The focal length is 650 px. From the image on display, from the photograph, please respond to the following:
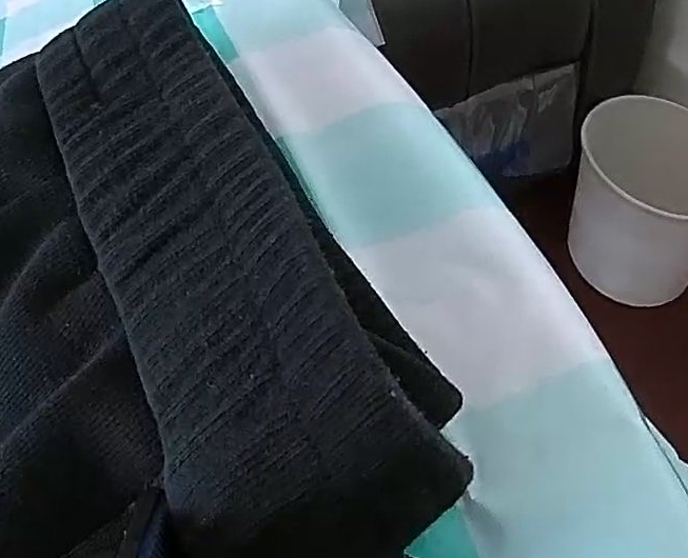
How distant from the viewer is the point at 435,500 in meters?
0.102

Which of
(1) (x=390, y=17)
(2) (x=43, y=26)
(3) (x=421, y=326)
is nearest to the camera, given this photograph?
(3) (x=421, y=326)

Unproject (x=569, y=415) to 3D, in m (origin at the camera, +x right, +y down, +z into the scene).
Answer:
(0.056, 0.032, 0.151)

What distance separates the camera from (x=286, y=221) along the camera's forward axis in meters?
0.136

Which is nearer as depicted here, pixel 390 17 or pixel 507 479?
pixel 507 479

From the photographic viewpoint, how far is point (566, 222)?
0.927 meters

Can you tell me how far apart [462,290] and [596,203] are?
2.231 ft

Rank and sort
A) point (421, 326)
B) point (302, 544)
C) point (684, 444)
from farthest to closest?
point (684, 444), point (421, 326), point (302, 544)

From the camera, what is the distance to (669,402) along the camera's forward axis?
2.579 ft

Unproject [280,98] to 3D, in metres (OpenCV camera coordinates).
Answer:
(-0.022, -0.066, 0.231)

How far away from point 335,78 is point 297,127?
0.031m

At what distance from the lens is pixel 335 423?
10.8cm

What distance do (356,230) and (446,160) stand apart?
0.040m

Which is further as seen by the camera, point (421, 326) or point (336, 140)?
point (336, 140)

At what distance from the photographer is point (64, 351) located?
144 millimetres

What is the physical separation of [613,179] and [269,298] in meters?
0.821

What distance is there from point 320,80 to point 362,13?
0.414 m

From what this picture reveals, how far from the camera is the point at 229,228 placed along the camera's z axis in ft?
0.450

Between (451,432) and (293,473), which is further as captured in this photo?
(451,432)

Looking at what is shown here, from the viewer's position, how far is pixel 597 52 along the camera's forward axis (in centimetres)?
77.0

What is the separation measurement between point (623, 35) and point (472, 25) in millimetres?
251

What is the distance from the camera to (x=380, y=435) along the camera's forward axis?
0.346ft

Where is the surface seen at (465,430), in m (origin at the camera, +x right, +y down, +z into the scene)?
(0.030, 0.036, 0.151)
